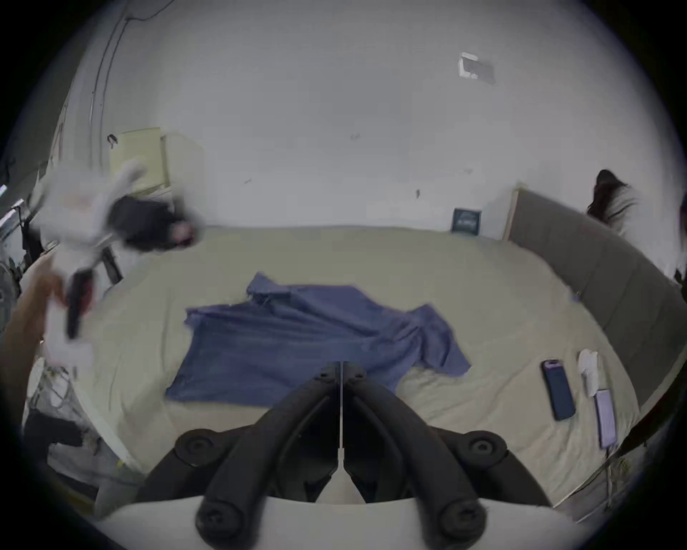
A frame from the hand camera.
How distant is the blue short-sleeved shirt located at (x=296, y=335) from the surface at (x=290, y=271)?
29.0 centimetres

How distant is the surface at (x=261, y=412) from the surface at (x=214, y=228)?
124.5 centimetres

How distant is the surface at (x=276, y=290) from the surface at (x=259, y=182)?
86.8 centimetres

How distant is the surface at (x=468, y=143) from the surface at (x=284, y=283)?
111.5 centimetres

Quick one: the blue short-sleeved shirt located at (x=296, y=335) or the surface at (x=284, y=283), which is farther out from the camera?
the surface at (x=284, y=283)

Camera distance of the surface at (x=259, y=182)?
104.6 centimetres

